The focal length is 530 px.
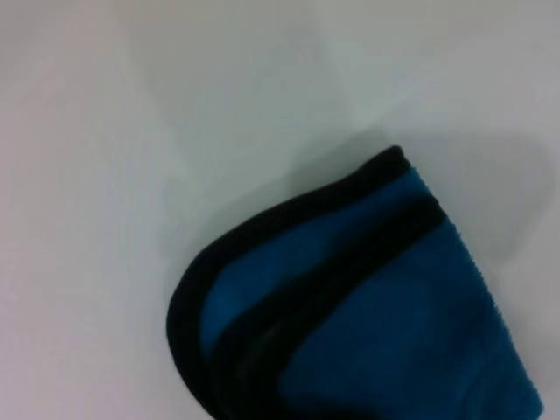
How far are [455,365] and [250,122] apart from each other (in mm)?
117

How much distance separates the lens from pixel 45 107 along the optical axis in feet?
0.56

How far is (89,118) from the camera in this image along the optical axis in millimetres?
175

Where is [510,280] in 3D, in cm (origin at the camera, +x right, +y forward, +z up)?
(9.2, 21.9, -2.8)

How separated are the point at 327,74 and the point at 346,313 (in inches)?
3.43

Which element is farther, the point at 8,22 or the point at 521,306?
the point at 521,306

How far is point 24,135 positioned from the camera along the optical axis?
0.564 ft

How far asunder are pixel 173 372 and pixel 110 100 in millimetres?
96

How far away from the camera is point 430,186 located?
0.21 metres

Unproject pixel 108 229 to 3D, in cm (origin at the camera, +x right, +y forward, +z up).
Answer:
(-6.0, 18.0, -0.6)

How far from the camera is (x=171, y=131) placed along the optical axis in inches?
7.15

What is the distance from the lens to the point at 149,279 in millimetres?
185

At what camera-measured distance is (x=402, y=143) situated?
20.4 cm

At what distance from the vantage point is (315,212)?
0.19 meters

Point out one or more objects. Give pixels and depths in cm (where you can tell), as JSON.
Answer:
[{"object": "table", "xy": [132, 131], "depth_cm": 17.9}, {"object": "rag", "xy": [367, 306]}]

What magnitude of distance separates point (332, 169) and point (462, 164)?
0.179 feet
